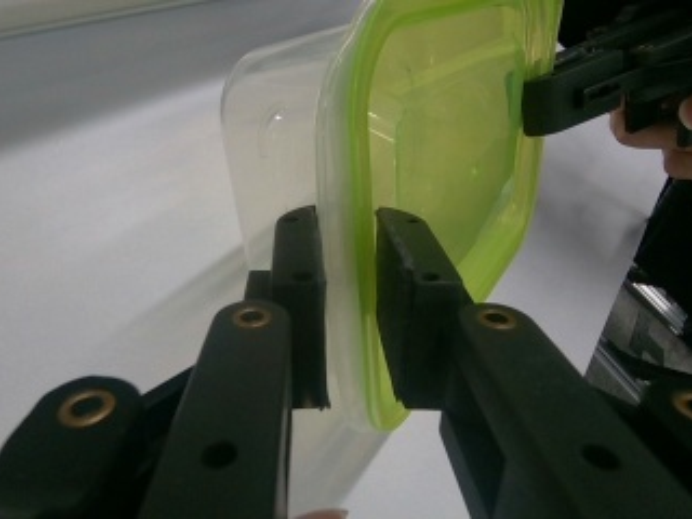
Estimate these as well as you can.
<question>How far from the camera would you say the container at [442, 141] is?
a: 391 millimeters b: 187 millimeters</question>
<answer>b</answer>
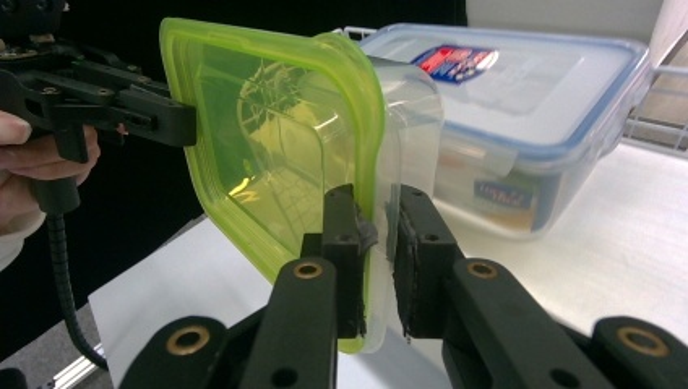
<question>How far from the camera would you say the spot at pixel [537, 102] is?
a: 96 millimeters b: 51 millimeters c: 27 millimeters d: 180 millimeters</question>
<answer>d</answer>
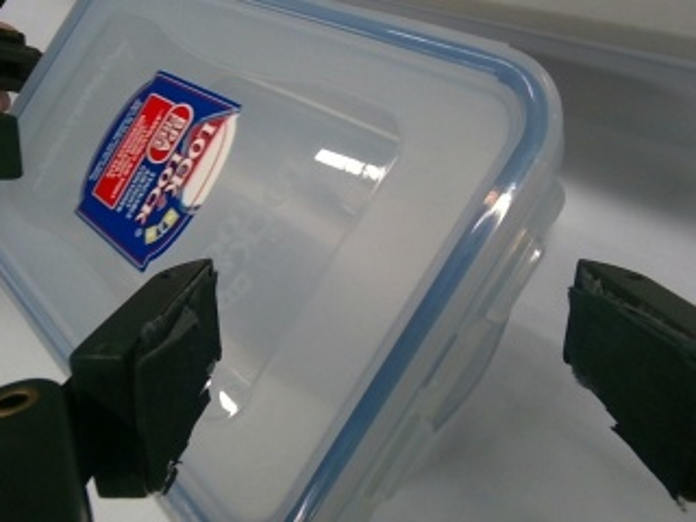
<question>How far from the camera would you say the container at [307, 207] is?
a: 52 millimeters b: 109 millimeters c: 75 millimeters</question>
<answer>b</answer>
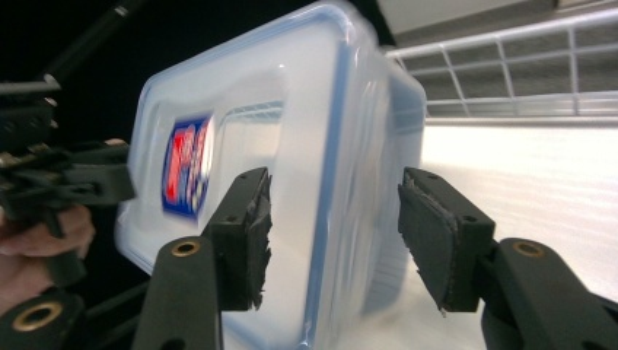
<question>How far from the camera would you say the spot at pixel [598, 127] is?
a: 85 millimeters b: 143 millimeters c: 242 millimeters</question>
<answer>b</answer>
